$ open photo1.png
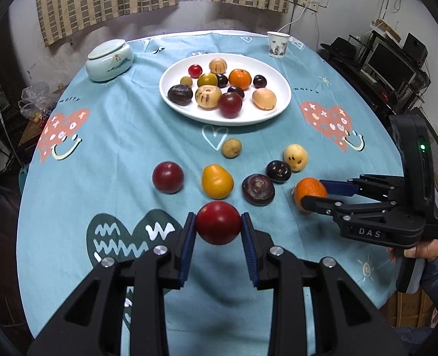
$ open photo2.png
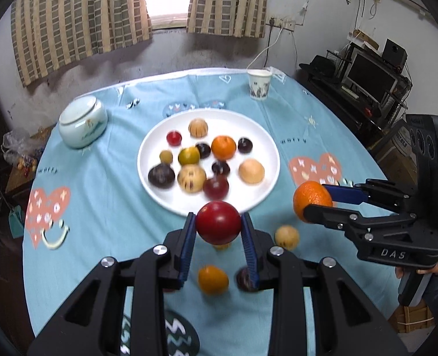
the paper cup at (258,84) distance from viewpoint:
43.9 cm.
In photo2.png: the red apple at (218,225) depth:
11.0 cm.
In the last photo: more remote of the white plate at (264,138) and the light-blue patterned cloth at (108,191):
The white plate.
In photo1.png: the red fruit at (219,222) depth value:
11.1 cm.
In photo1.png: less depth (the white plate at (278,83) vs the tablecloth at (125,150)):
The tablecloth.
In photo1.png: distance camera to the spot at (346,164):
26.7 cm.
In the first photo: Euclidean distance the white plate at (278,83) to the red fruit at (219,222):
33.1 cm.
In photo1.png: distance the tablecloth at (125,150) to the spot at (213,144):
13.5 cm.
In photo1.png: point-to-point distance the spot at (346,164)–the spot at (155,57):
52.9 cm.
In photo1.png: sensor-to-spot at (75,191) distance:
20.0 cm.
